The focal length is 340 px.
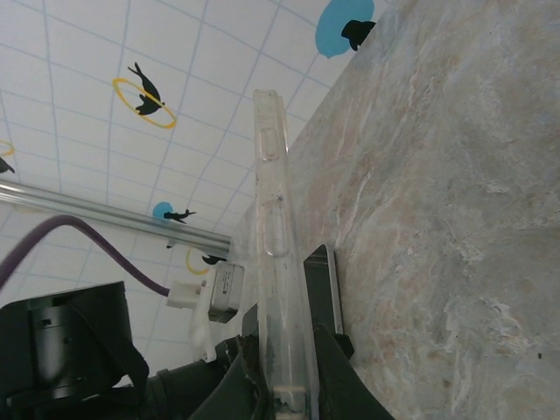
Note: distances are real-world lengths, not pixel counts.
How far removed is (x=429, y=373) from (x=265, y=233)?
0.18 metres

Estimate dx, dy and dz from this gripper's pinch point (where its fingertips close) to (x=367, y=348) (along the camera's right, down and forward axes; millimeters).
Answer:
(63, 72, 168)

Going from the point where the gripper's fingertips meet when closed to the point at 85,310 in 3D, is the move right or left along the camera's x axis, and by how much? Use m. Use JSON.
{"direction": "left", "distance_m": 0.119}

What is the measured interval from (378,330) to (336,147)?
22.7 cm

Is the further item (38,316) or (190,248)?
(190,248)

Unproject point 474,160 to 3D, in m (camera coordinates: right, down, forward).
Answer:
(0.123, -0.032, 0.218)

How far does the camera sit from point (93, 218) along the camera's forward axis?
73.2 cm

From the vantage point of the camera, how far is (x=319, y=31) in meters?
0.43

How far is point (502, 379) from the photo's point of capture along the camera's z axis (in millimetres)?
166

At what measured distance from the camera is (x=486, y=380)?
0.17 metres

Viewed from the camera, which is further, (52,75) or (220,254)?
(220,254)

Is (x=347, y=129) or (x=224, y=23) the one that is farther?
(x=224, y=23)

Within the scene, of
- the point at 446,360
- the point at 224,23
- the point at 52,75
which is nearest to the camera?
the point at 446,360

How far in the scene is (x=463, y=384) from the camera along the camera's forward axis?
184mm

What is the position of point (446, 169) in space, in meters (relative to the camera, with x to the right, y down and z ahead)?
(0.114, -0.029, 0.238)

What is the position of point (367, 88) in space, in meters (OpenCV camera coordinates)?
(0.093, -0.135, 0.379)

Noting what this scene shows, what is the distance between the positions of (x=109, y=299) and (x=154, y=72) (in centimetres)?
38.2

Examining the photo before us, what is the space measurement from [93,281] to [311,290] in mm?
540

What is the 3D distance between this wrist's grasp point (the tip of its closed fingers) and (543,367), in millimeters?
133

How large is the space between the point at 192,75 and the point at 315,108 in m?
0.19

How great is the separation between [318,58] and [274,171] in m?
0.41

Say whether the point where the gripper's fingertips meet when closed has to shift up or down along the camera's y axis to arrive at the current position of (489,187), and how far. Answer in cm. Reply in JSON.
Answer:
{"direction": "up", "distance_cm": 4.8}

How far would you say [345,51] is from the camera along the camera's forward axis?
0.46m

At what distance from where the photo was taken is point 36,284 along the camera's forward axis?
2.108 feet

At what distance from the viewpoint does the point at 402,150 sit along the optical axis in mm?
290

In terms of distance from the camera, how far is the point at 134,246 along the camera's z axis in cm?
76.3

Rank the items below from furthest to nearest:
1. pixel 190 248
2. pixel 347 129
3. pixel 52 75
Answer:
pixel 190 248 → pixel 52 75 → pixel 347 129
